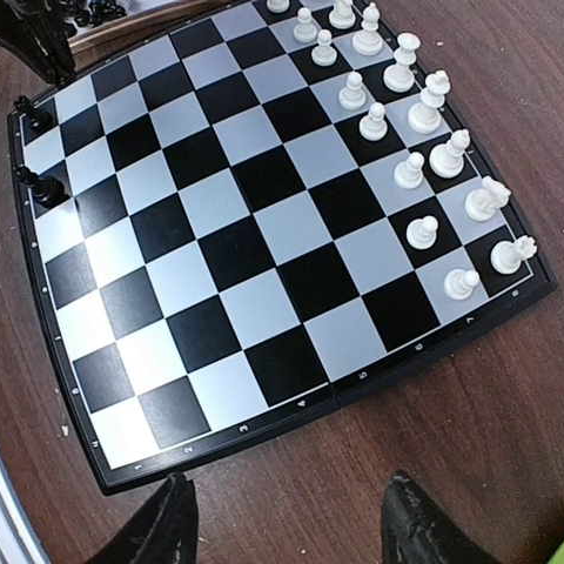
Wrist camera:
Say which of the black pawn located at (48, 193) and the board located at (232, 287) is closer to the gripper's fingertips.
The board.
